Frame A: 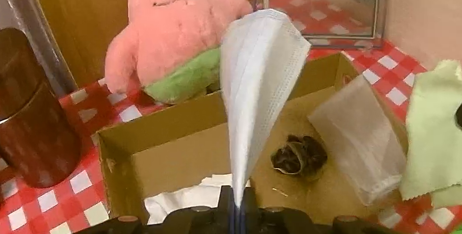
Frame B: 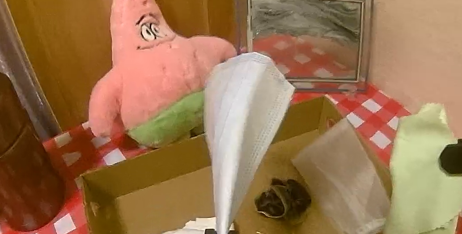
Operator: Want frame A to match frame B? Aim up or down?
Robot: up
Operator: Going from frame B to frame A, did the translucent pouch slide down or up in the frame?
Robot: up
